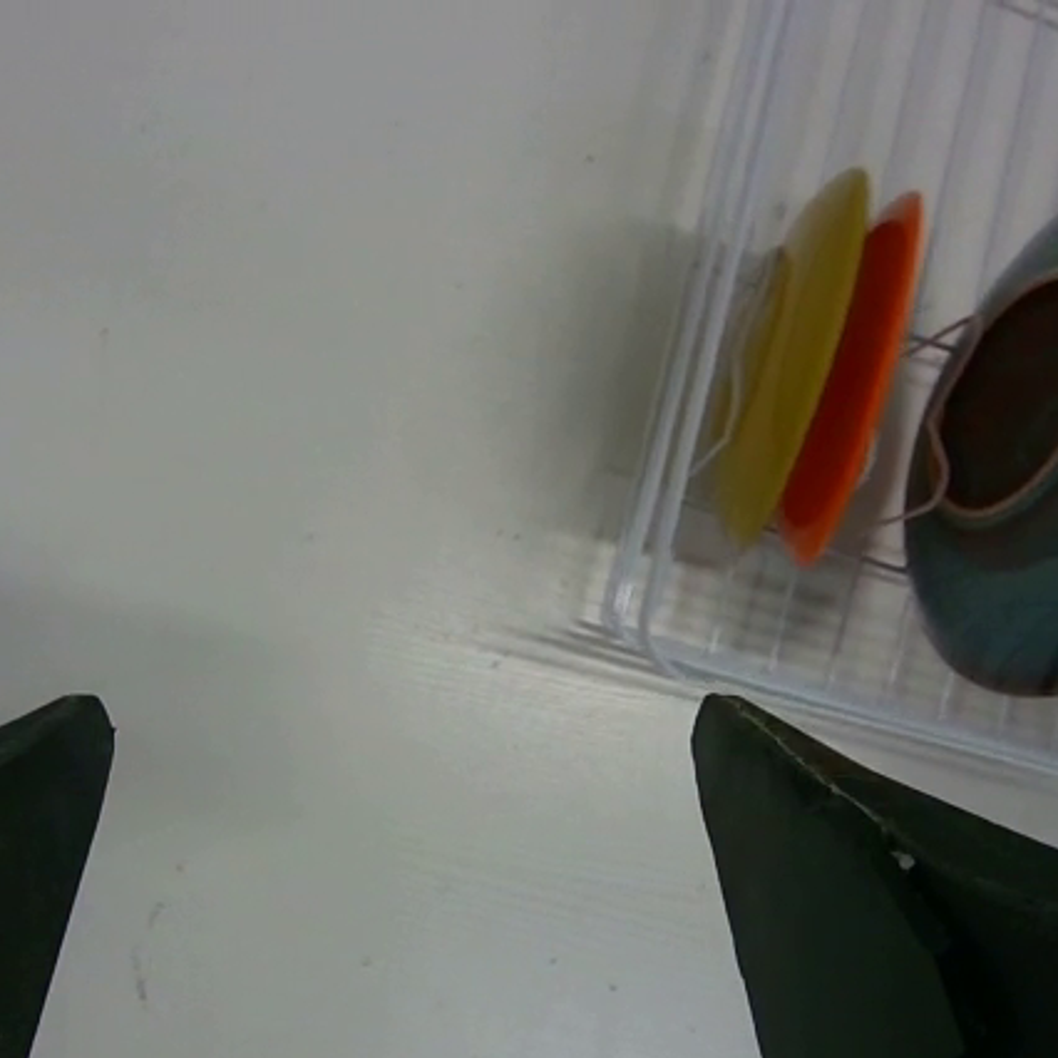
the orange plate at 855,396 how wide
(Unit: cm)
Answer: about 2.0 centimeters
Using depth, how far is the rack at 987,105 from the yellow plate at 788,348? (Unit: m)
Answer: about 0.278 meters
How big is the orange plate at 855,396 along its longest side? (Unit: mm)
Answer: about 133 millimeters
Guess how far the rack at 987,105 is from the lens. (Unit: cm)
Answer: about 48.0 centimeters
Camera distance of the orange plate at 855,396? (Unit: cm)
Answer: about 31.8 centimeters
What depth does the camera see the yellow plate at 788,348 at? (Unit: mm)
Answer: about 323 millimeters
